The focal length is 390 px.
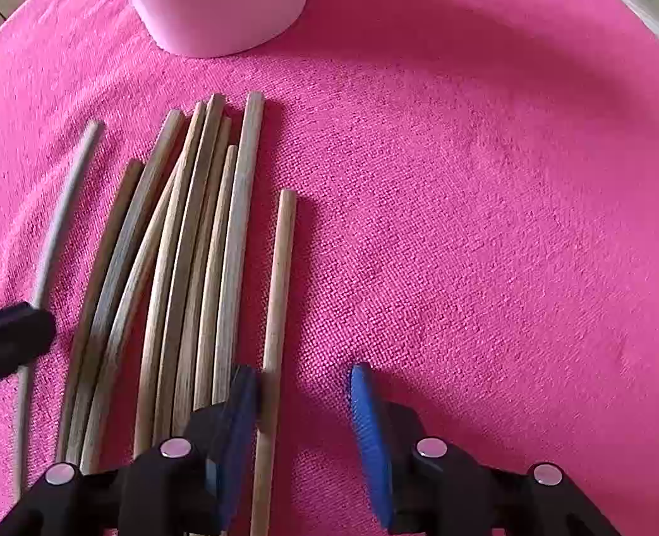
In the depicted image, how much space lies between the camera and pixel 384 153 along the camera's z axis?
14.0 cm

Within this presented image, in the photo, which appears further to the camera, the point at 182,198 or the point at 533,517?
the point at 182,198

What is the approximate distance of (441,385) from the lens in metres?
0.123

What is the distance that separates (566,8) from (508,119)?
11.8 centimetres

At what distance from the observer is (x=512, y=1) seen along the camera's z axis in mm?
161

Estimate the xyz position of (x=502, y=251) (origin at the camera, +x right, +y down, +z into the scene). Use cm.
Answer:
(6.3, -0.6, 13.2)

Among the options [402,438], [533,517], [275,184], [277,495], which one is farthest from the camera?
[275,184]

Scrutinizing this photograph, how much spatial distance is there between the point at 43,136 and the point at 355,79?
0.151m

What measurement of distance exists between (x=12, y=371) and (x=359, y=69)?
0.565ft

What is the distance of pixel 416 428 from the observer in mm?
89

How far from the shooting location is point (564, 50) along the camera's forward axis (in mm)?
154

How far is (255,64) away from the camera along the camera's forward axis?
0.149 m

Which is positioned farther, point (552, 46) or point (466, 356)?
point (552, 46)

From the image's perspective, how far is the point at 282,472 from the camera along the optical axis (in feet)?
0.386

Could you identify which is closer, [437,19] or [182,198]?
[182,198]

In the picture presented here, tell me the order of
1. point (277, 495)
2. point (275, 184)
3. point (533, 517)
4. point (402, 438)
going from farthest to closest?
1. point (275, 184)
2. point (277, 495)
3. point (402, 438)
4. point (533, 517)

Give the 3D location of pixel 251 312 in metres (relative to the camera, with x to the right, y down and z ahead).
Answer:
(-0.026, 0.015, 0.129)

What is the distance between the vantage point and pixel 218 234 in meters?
0.130

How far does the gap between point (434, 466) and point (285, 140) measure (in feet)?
0.394

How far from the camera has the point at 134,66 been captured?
15.1 centimetres

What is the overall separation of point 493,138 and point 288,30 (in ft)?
0.335

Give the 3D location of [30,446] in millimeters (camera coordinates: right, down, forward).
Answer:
(-126, 76, 116)

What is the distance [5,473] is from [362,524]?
6.24 inches
